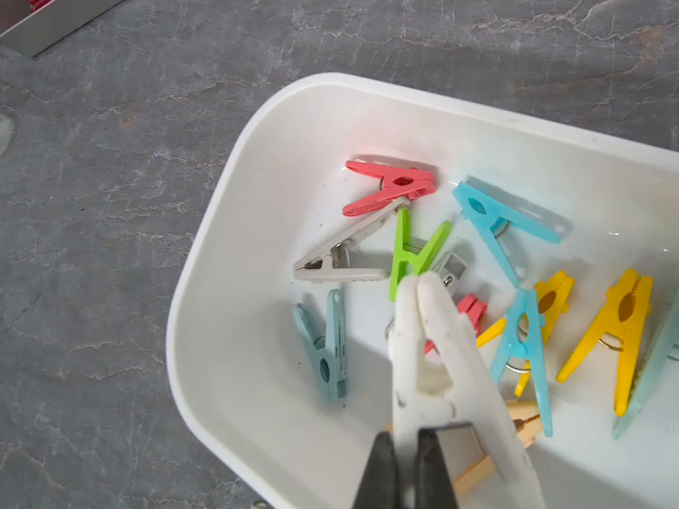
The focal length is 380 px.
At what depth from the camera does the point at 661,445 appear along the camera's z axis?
14.3 cm

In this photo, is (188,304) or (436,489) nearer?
(436,489)

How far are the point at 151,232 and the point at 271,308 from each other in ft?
0.479

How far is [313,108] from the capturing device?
0.626 ft

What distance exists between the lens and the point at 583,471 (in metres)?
0.156

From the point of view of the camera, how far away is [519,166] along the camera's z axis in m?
0.155

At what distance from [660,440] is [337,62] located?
0.264 metres

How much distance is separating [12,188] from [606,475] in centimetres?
54.5

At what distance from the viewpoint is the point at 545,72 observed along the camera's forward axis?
0.190 metres

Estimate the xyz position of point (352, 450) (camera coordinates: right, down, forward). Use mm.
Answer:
(8, 90, 196)

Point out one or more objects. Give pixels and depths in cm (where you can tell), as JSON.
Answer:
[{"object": "white clothespin", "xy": [436, 358]}, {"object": "storage box", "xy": [436, 99], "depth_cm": 14.8}]

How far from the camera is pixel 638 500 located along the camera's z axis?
145 mm

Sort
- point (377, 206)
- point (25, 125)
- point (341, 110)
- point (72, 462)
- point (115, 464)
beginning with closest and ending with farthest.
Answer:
point (341, 110) < point (377, 206) < point (115, 464) < point (72, 462) < point (25, 125)

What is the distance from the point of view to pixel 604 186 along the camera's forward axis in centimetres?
13.4

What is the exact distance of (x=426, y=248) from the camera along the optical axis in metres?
0.195

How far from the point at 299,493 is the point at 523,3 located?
0.255m

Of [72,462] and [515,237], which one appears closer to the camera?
[515,237]

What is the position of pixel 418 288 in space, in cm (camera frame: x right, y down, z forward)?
(2.4, 0.9, 11.0)
